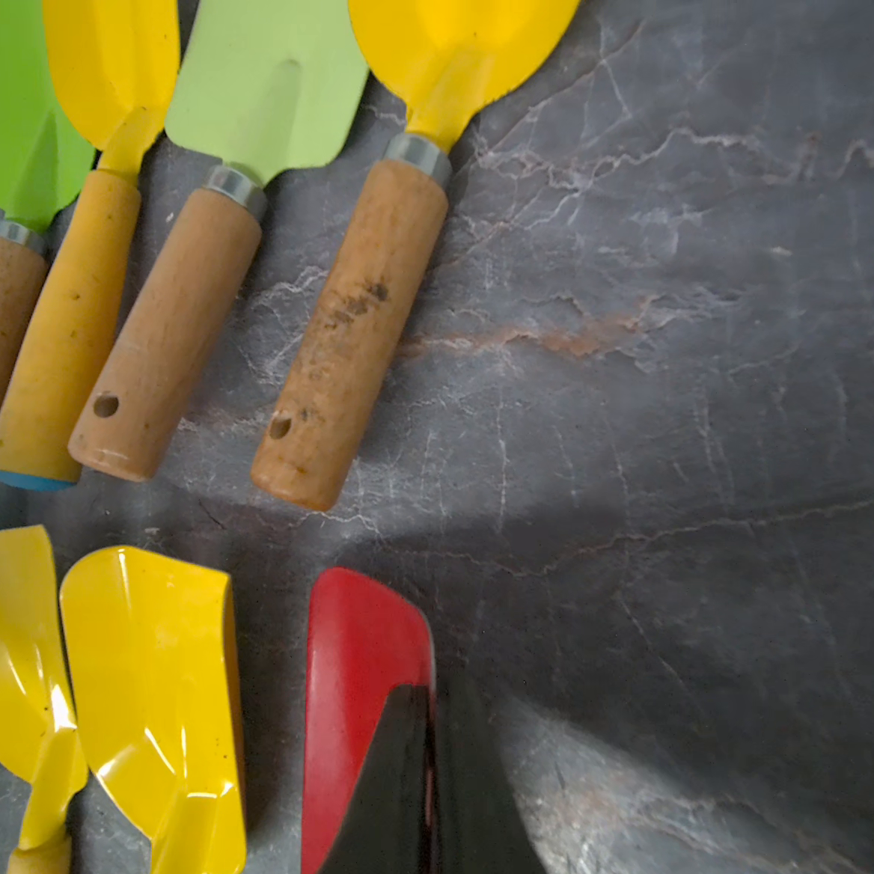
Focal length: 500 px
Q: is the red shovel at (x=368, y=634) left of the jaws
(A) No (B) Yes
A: B
